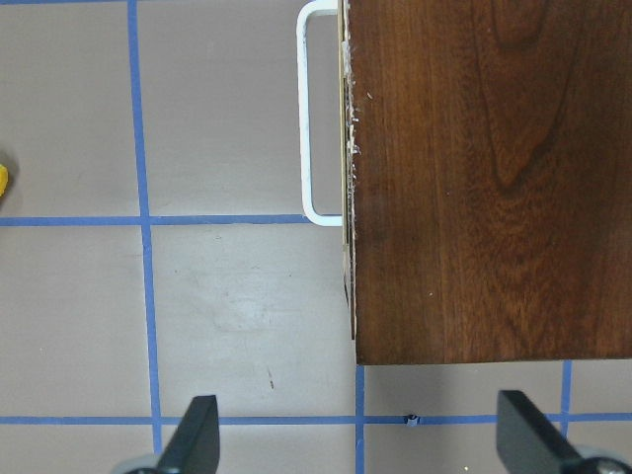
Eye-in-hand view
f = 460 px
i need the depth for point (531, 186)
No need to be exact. 12 inches
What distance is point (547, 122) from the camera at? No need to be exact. 11 inches
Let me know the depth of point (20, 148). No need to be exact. 20 inches
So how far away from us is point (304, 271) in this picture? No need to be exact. 20 inches
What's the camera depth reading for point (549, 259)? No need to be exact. 12 inches
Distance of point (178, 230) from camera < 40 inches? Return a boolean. true
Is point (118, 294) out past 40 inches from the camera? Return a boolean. false
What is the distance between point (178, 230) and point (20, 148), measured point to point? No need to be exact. 8 inches
